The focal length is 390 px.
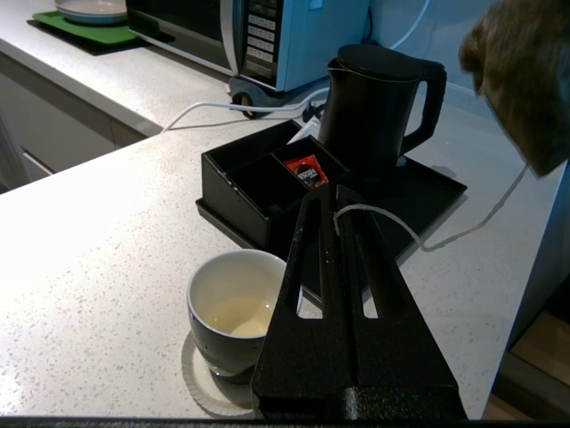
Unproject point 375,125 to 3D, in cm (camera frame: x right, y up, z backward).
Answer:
(12.0, 11.7, -50.6)

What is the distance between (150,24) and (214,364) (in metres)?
0.861

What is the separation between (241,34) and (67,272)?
0.542 meters

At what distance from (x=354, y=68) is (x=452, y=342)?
34.0 cm

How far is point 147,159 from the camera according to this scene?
614 mm

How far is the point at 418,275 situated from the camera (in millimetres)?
472

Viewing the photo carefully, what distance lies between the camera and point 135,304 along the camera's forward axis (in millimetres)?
405

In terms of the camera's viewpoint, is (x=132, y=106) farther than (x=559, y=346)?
No

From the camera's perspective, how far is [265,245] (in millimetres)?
449

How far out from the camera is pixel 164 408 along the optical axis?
328 millimetres

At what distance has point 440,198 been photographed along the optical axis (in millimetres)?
590

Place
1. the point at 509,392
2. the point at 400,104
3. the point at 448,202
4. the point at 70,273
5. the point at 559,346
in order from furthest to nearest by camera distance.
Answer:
the point at 559,346
the point at 509,392
the point at 448,202
the point at 400,104
the point at 70,273

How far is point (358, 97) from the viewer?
48.7cm

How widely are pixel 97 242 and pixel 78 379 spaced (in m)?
0.175

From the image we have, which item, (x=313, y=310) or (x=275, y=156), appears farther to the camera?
(x=275, y=156)

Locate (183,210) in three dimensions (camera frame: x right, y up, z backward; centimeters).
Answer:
(-13.7, 0.5, -52.9)

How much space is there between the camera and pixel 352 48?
526mm
